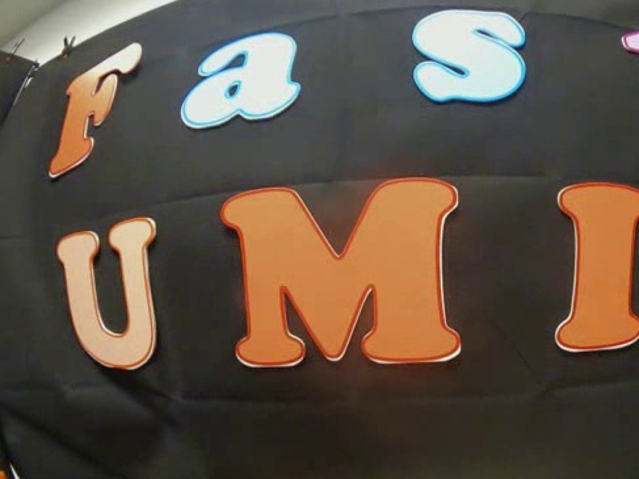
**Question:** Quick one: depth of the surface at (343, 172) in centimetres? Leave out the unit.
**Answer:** 67.7

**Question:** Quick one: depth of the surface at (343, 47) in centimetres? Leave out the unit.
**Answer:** 71.6

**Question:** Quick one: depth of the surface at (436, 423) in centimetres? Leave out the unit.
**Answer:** 60.8

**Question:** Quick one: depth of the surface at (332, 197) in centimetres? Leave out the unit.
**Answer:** 67.0

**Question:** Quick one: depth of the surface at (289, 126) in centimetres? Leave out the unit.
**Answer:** 71.0

